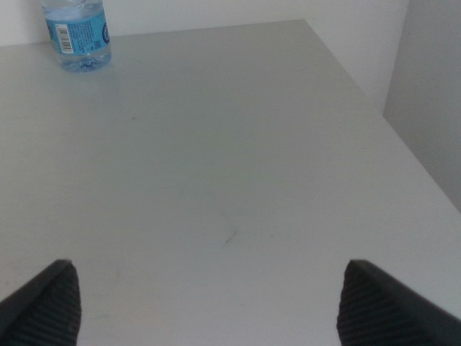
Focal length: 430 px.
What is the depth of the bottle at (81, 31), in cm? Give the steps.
Physical size ≈ 6.5 cm
Edges: (51, 38), (106, 26)
Apparent size = √((106 − 51)² + (38 − 26)²) = 56 px
Depth = focal length × physical size / apparent size = 430 × 6.5 / 56 = 49.9 cm
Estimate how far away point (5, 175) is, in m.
0.370
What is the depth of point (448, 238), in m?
0.282
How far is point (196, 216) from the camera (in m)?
0.315
